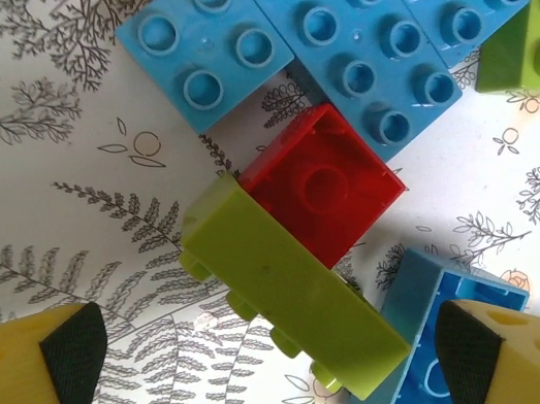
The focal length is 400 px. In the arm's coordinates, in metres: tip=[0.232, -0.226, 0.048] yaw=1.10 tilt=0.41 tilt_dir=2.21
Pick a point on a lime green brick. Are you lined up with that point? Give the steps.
Lime green brick: pixel (289, 292)
Going straight down, the gripper lands at: (267, 316)
Error right in the picture ≈ 0.006 m
Error up in the picture ≈ 0.006 m
Picture right, in the arm's axes = (cos(yaw), sin(yaw)) = (cos(1.10), sin(1.10)) = (0.454, 0.891)
Picture up, in the arm's axes = (-sin(yaw), cos(yaw)) = (-0.891, 0.454)
Move = error right × picture right + error up × picture up = 0.006 × (0.454, 0.891) + 0.006 × (-0.891, 0.454) = (-0.003, 0.008) m
Goal = tip + move = (0.232, -0.226) + (-0.003, 0.008) = (0.229, -0.218) m
Distance to move = √((-0.003)² + 0.008²) = 0.009 m
Lined up (within 0.02 m)? 0.009 < 0.02, so yes
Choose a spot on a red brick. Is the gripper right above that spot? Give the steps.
Red brick: pixel (320, 189)
Going straight down, the gripper lands at: (267, 316)
Error right in the picture ≈ 0.017 m
Error up in the picture ≈ 0.029 m
Picture right, in the arm's axes = (cos(yaw), sin(yaw)) = (cos(1.10), sin(1.10)) = (0.454, 0.891)
Picture up, in the arm's axes = (-sin(yaw), cos(yaw)) = (-0.891, 0.454)
Move = error right × picture right + error up × picture up = 0.017 × (0.454, 0.891) + 0.029 × (-0.891, 0.454) = (-0.018, 0.028) m
Goal = tip + move = (0.232, -0.226) + (-0.018, 0.028) = (0.214, -0.198) m
Distance to move = √((-0.018)² + 0.028²) = 0.033 m
Lined up (within 0.02 m)? 0.033 ≥ 0.02, so no
